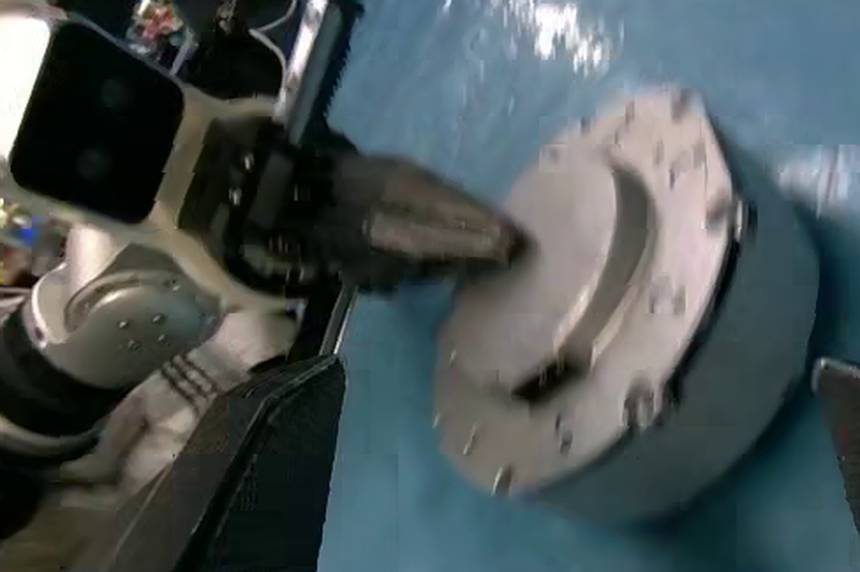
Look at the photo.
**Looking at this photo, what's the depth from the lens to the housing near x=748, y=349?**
Its depth is about 12.3 cm.

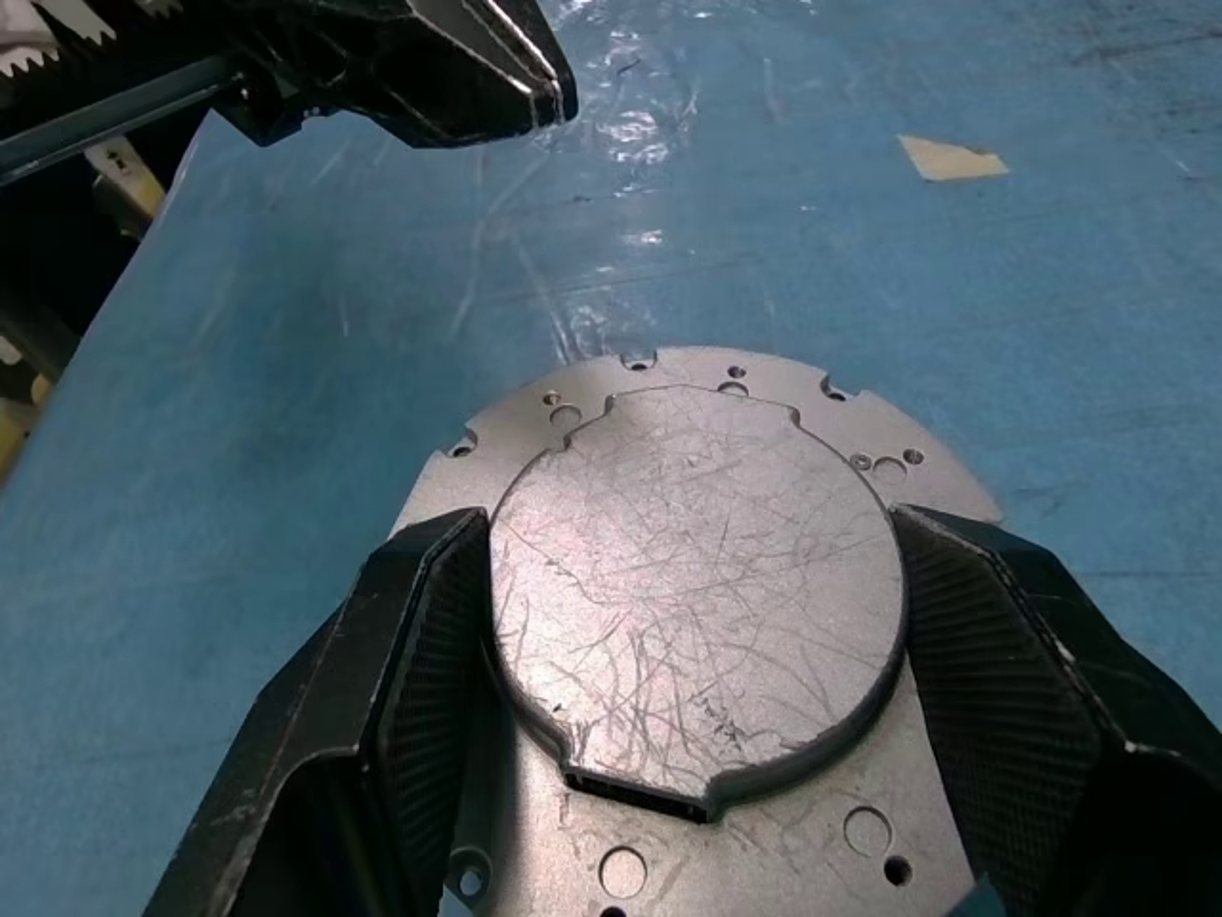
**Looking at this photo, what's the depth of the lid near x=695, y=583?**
Its depth is about 9.3 cm.

